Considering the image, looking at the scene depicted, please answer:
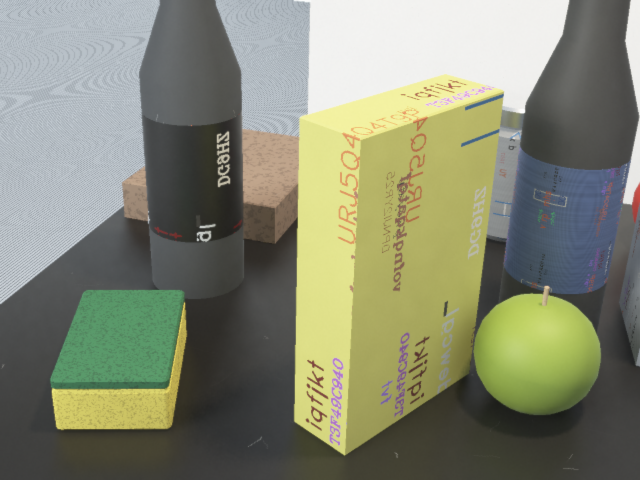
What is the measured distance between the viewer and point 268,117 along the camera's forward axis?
11.035ft

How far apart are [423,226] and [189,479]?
161mm

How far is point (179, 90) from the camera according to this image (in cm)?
50.0

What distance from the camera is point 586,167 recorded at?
1.525 ft

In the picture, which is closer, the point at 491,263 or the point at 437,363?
the point at 437,363

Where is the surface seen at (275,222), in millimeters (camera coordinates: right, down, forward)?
(-31, -12, 624)

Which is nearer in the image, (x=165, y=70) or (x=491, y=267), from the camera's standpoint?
(x=165, y=70)

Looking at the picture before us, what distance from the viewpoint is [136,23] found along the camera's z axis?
4.631 m

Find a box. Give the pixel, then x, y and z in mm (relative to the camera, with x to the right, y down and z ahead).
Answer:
[390,252], at (32, 6, 401)

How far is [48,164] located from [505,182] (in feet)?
8.191

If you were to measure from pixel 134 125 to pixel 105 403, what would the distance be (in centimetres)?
290.9

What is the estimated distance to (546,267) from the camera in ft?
1.624

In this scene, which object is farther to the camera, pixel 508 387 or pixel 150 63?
pixel 150 63

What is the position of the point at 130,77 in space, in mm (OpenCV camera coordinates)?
(-804, -689, 3775)

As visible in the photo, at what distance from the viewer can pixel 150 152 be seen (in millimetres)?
528

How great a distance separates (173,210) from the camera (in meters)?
0.535

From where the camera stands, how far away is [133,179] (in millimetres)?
655

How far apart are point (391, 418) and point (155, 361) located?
0.402 feet
